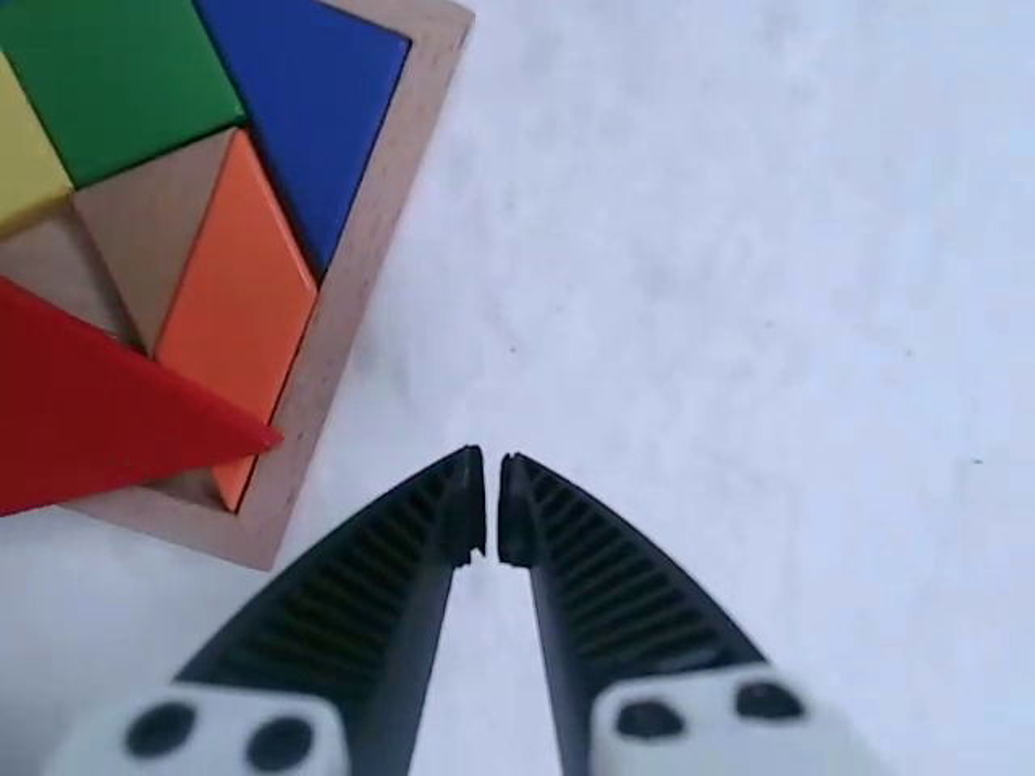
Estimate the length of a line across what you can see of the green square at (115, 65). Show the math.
Actual size ≈ 3.5 cm
Edge pixels: (31, 100), (203, 29)
Apparent size = √((203 − 31)² + (100 − 29)²) = 186 px
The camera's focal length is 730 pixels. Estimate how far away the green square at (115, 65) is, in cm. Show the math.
Depth = focal length × actual size / apparent size = 730 × 3.5 / 186 = 13.7 cm
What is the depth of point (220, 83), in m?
0.142
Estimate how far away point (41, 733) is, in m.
0.154
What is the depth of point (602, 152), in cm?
15.7
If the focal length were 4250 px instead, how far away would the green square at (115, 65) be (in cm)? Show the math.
Depth = focal length × actual size / apparent size = 4250 × 3.5 / 186 = 80.0 cm
